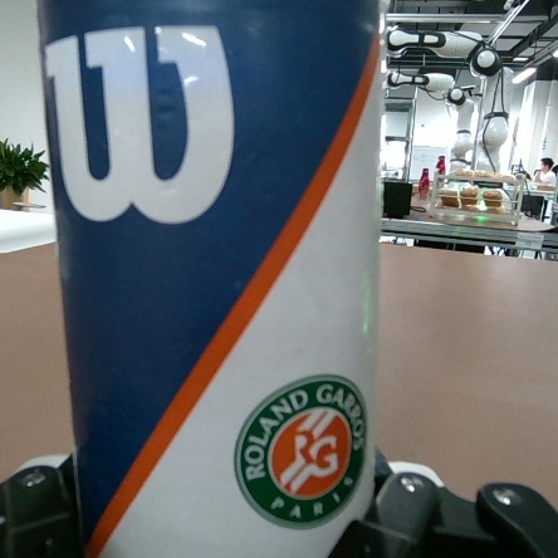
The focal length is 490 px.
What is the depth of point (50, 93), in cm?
7.6
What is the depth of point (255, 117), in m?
0.069
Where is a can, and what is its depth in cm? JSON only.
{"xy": [211, 81], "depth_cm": 6.7}
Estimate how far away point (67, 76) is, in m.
0.073
